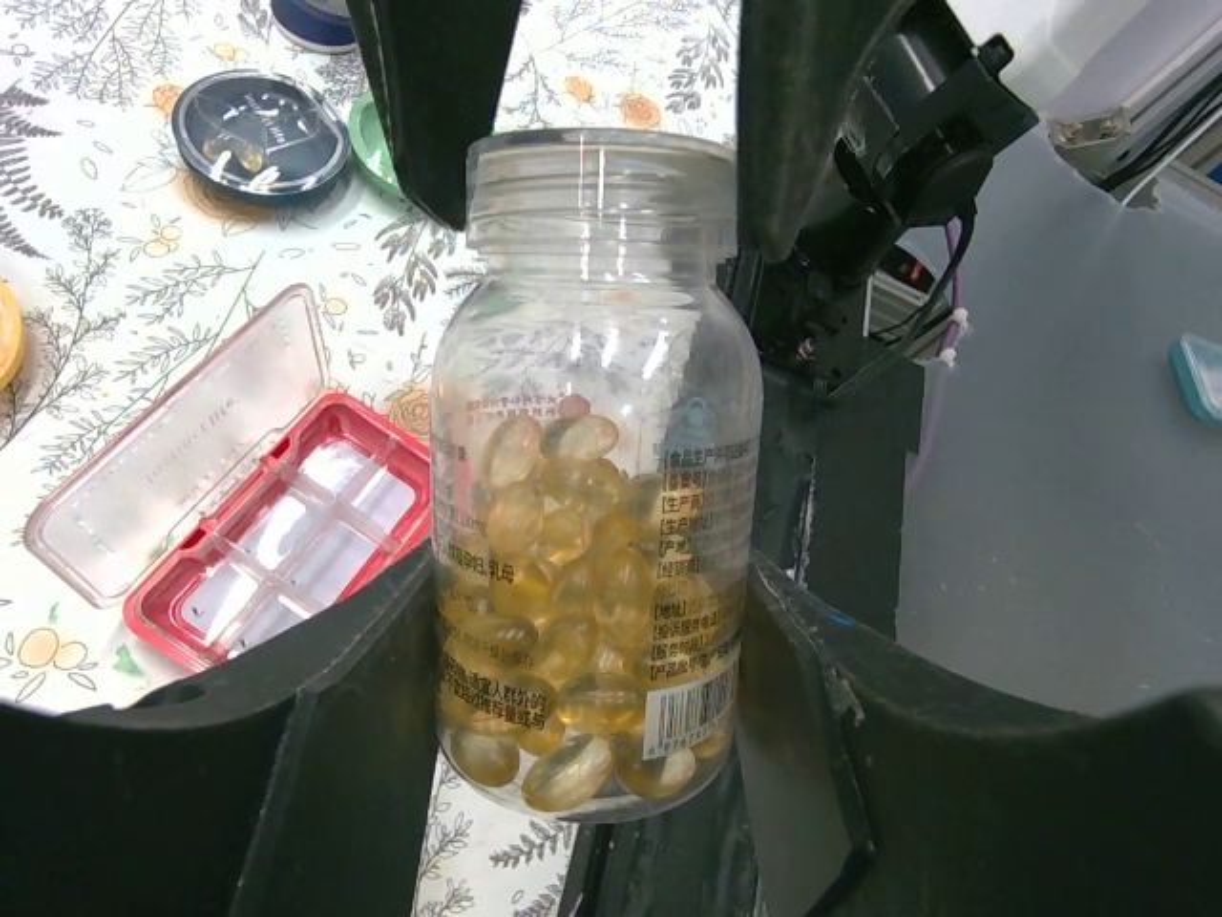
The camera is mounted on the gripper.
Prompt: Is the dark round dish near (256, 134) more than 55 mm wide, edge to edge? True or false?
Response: True

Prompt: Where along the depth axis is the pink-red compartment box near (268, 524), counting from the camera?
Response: 28.3 cm

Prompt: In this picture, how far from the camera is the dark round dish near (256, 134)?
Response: 33.9 cm

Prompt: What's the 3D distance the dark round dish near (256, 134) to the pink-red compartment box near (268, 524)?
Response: 18.5 cm

